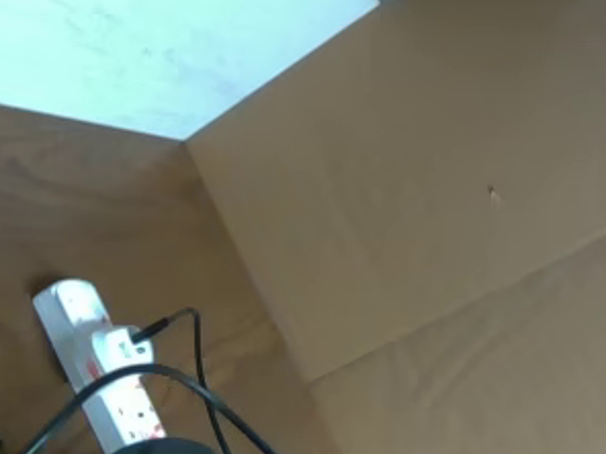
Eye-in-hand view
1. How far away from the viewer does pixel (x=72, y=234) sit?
I'd estimate 666 millimetres.
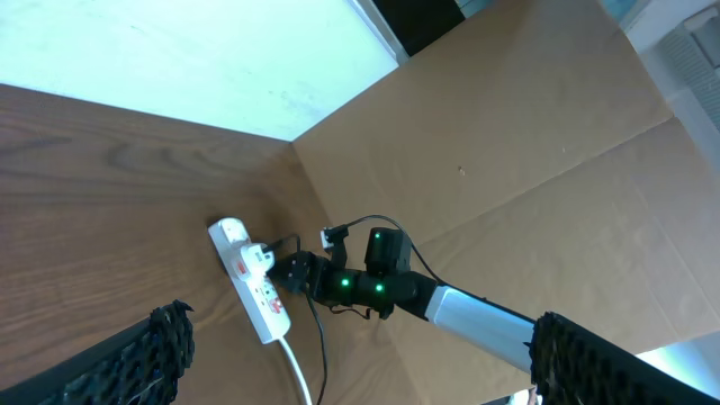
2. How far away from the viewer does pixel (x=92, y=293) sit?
I'd estimate 381 millimetres.
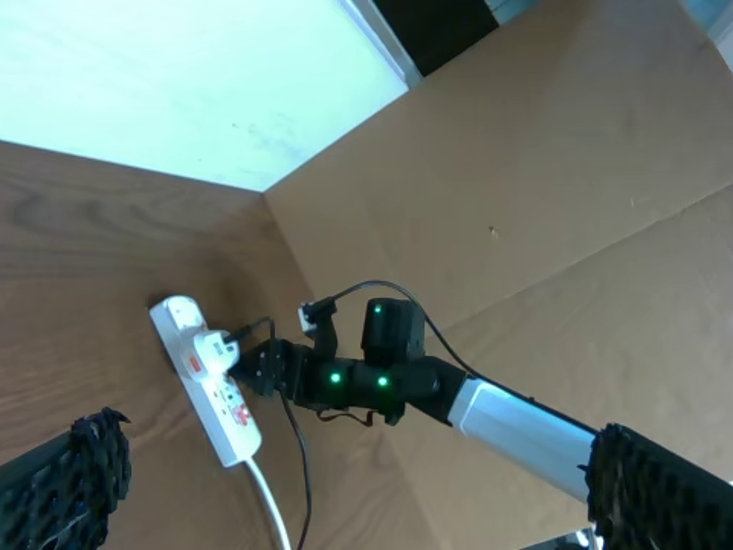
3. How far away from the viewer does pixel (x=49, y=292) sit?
I'd estimate 464 millimetres.
